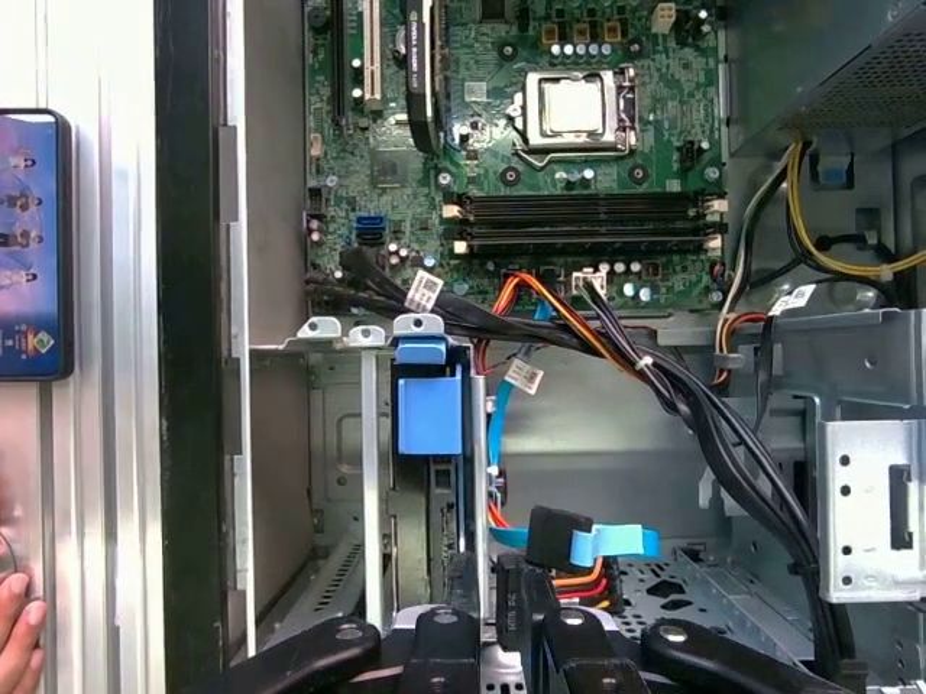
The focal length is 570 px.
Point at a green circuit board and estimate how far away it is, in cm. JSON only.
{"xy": [368, 169], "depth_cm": 33.6}
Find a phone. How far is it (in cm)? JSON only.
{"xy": [36, 285], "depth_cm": 34.5}
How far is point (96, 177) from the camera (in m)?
0.358
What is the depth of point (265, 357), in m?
0.264
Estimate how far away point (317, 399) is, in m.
0.349
